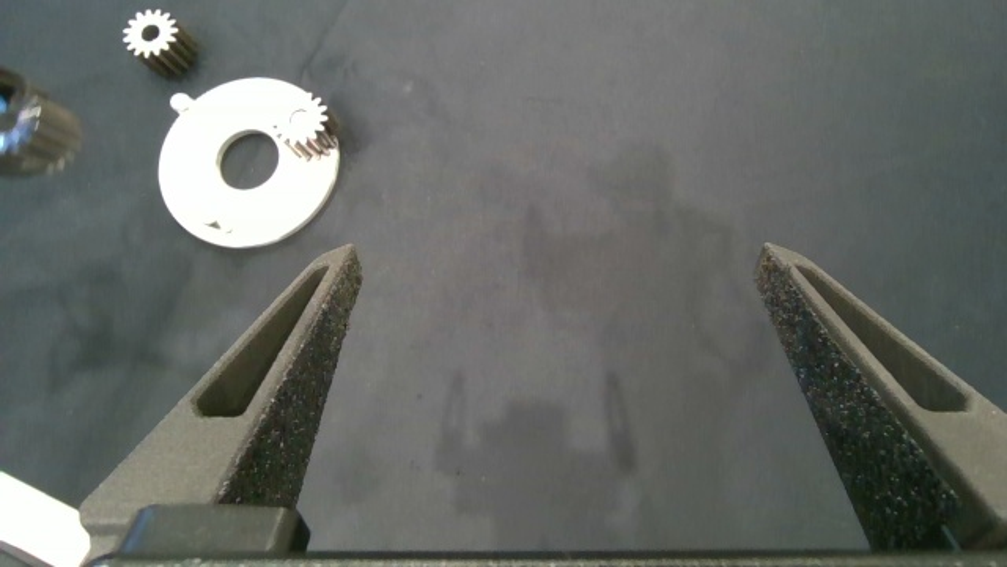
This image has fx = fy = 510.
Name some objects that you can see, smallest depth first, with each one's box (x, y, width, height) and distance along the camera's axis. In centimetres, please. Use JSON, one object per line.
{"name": "small white gear", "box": [274, 93, 64, 66], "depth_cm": 38.1}
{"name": "white plastic part", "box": [159, 79, 181, 170], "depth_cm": 39.3}
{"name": "small white gear", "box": [123, 9, 74, 67], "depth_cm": 40.6}

